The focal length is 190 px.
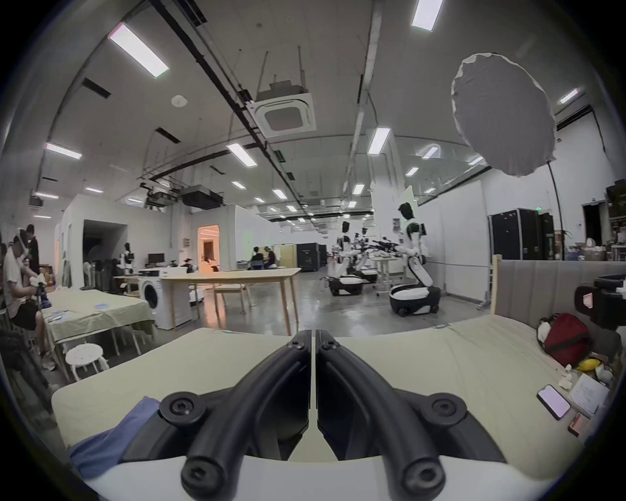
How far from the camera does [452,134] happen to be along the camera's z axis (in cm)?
478.3

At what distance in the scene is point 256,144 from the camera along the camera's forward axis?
3.807 m

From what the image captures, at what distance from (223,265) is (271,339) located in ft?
21.594

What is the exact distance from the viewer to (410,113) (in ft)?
13.911

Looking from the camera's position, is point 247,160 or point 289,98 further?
point 247,160

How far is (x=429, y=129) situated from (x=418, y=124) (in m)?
0.618

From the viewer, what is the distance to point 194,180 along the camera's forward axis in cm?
650.0

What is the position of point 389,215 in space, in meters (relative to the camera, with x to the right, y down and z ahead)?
(2.443, -1.132, 5.567)

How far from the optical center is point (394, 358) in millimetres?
649

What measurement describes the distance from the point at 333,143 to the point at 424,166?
4416mm

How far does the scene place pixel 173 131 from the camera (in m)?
4.083

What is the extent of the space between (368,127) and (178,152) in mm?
7115

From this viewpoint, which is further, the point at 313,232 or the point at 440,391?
the point at 313,232

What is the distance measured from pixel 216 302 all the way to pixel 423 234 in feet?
11.280

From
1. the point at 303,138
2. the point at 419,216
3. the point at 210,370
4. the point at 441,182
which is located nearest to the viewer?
the point at 210,370

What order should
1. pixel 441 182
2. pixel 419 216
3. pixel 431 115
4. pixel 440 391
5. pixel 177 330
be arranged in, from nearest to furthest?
pixel 440 391
pixel 177 330
pixel 419 216
pixel 431 115
pixel 441 182

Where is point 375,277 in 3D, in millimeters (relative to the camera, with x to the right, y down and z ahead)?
(1643, 704, 4673)

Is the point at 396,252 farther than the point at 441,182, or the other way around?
the point at 441,182

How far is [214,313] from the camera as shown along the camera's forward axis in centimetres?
279.5

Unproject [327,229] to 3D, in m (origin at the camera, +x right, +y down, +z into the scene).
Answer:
(0.658, -0.979, 8.357)

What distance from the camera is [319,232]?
839.6cm

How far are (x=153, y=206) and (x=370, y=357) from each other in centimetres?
836.9

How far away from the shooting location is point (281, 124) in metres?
2.763
